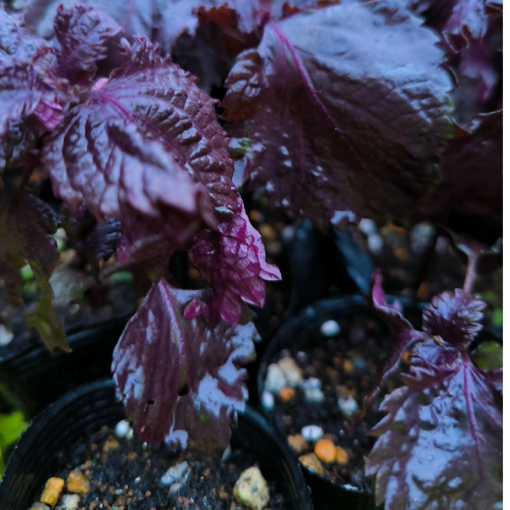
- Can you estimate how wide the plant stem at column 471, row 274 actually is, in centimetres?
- 0.4 cm
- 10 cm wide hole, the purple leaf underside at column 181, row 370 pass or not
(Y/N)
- Y
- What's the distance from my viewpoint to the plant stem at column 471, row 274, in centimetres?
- 28.6 cm
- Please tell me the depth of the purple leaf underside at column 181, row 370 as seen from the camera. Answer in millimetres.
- 244 mm
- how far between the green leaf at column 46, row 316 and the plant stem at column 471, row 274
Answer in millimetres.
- 163 mm
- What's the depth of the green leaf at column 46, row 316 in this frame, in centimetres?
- 26.8 cm
